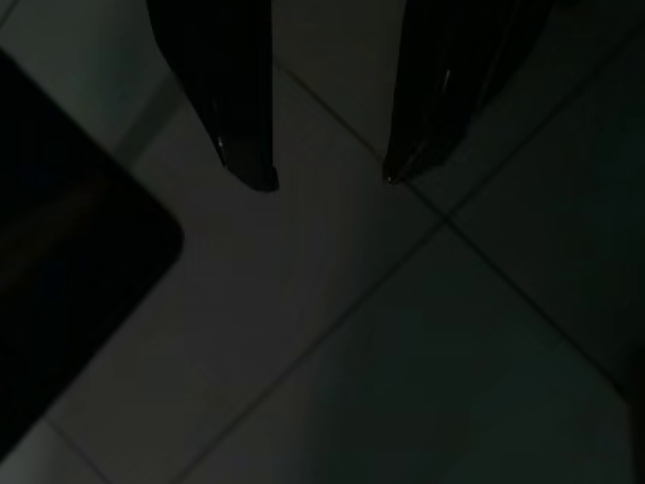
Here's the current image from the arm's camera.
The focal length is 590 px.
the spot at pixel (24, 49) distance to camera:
75.9 centimeters
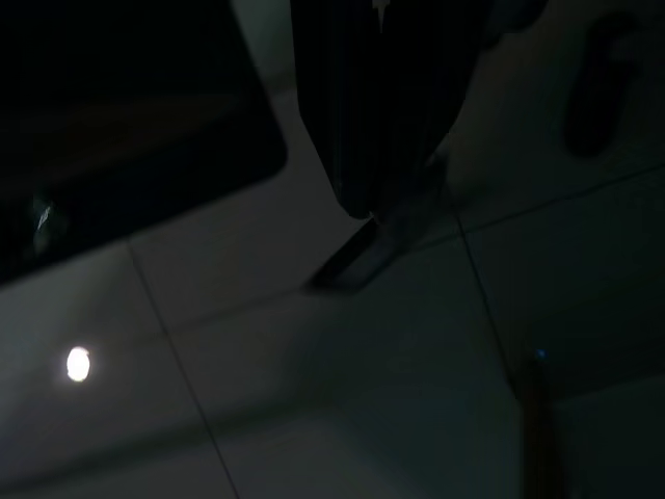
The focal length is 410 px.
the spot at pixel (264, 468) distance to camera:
87.7 centimeters
